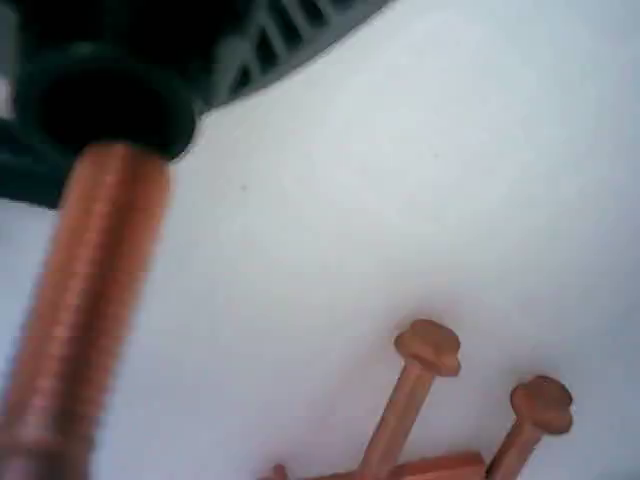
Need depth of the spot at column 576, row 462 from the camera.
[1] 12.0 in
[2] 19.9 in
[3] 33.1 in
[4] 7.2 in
4
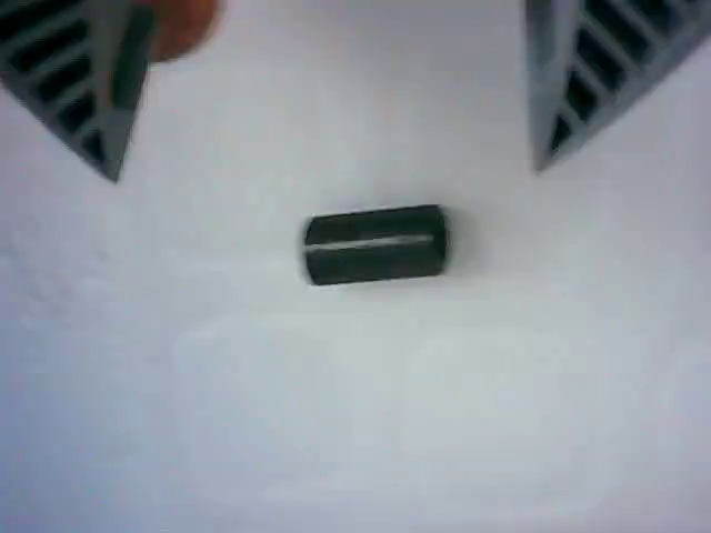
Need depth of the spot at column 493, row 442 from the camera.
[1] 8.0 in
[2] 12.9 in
1
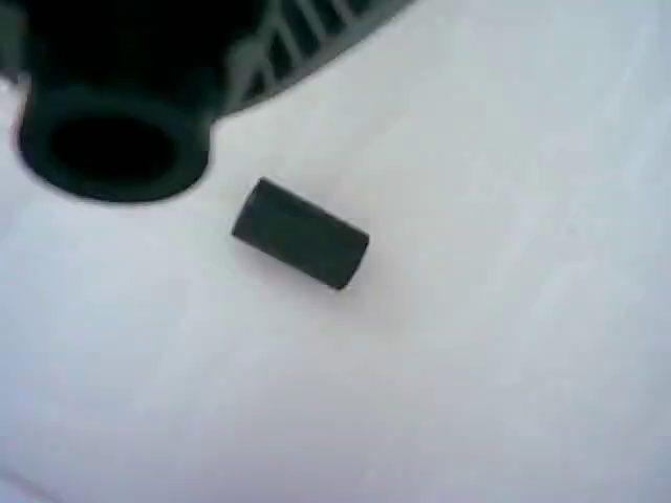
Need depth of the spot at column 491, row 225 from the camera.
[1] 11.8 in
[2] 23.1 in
1
